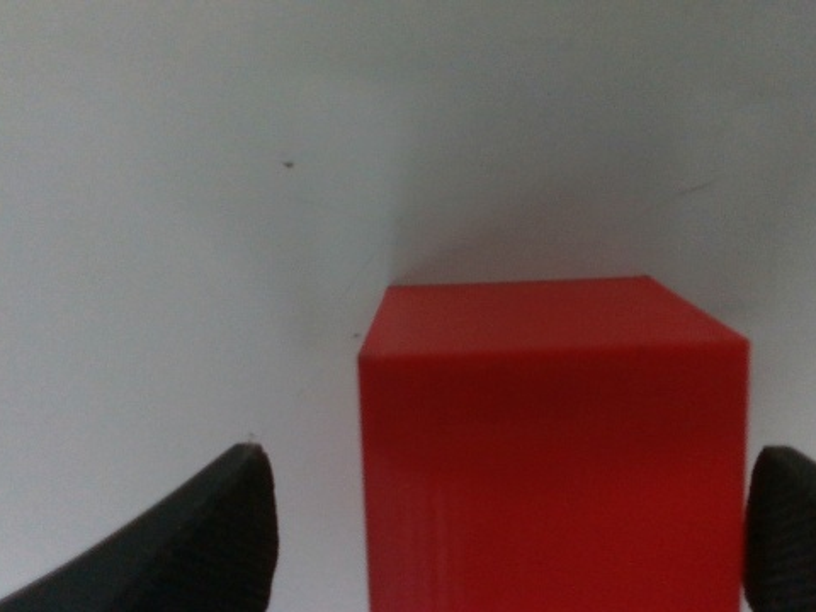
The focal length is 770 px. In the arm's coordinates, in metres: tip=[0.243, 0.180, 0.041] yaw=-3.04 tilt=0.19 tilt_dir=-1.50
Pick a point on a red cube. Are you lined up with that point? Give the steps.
Red cube: pixel (555, 446)
Where the gripper would land: (509, 509)
Offset right in the picture ≈ 0.006 m
Offset up in the picture ≈ 0.017 m
Picture right, in the arm's axes = (cos(yaw), sin(yaw)) = (cos(-3.04), sin(-3.04)) = (-0.995, -0.101)
Picture up, in the arm's axes = (-sin(yaw), cos(yaw)) = (0.101, -0.995)
Move = offset right × picture right + offset up × picture up = 0.006 × (-0.995, -0.101) + 0.017 × (0.101, -0.995) = (-0.004, -0.018) m
New position = tip + move = (0.243, 0.180) + (-0.004, -0.018) = (0.239, 0.162) m
Distance to move = √((-0.004)² + (-0.018)²) = 0.018 m
Lined up (within 0.02 m)? 0.018 < 0.02, so yes
